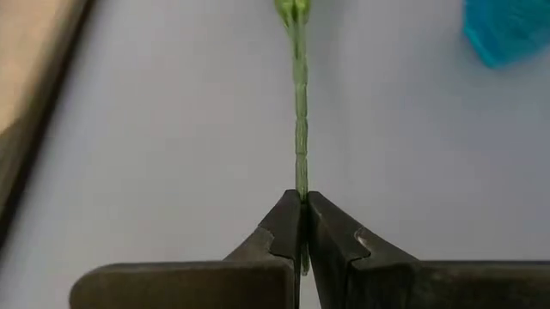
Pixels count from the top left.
How far back from the lens is pixel (316, 275)? Measure in centimetres.
=> 8.8 centimetres.
I need to know: is pixel (460, 233) nearer the camera than the thin green flower stem near (299, 112) is? Answer yes or no.
=> Yes.
Measure the straight-line distance from the thin green flower stem near (299, 112) to pixel (235, 149). Measure in centimetres.
=> 5.8 centimetres.
Compute the depth of pixel (349, 128) in camera coordinates. Measure in centimetres.
=> 20.4 centimetres.
Check: pixel (456, 35) nearer than 15 centimetres to camera? Answer yes or no.
=> No.
